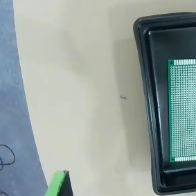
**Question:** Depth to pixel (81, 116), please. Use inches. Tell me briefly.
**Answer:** Looking through the camera, pixel (81, 116) is about 10.9 inches away.

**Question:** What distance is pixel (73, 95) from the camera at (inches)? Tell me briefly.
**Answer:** Seen from the camera, pixel (73, 95) lies at a depth of 10.7 inches.

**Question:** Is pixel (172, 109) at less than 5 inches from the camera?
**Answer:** No.

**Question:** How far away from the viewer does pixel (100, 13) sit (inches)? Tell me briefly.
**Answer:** Pixel (100, 13) has a depth from the camera of 9.4 inches.

